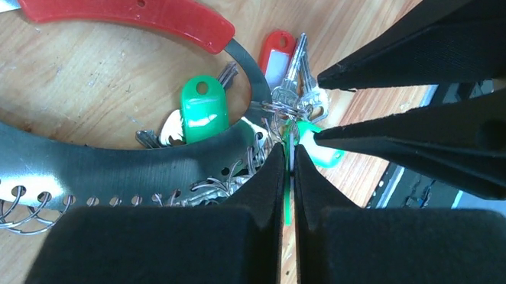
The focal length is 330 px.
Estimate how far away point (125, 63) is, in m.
0.141
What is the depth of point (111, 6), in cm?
13.0
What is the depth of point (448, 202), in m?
0.321
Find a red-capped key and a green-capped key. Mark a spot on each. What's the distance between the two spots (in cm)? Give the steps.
Red-capped key: pixel (277, 49), depth: about 18.1 cm
Green-capped key: pixel (203, 104), depth: about 15.6 cm
Gap in the image plane: about 4.5 cm
Depth gap = 18.1 - 15.6 = 2.5 cm
Total distance = sqrt(gap in the image plane^2 + depth gap^2) = sqrt(4.5^2 + 2.5^2) = 5.1 cm
